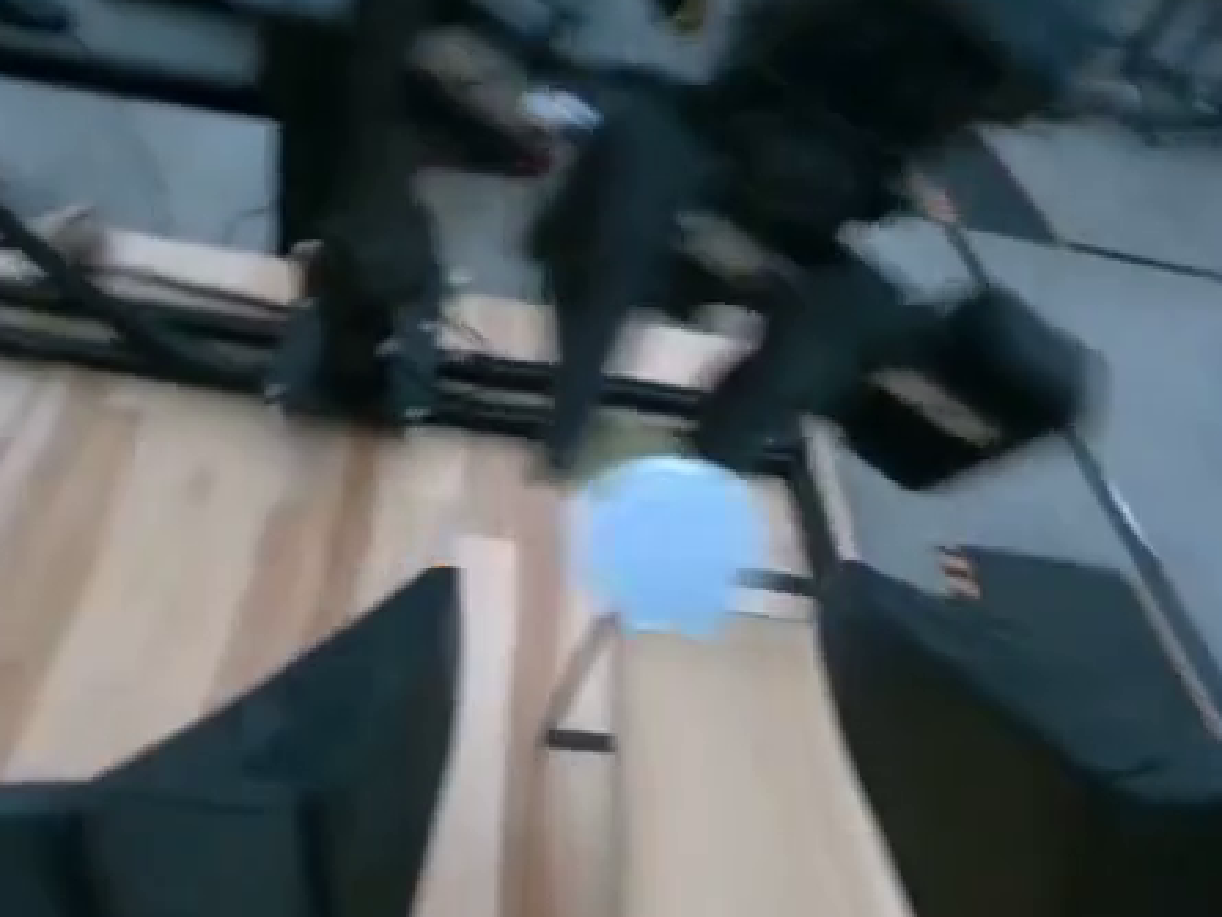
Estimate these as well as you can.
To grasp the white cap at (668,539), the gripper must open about 0.028 m.
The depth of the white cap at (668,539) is 0.137 m.
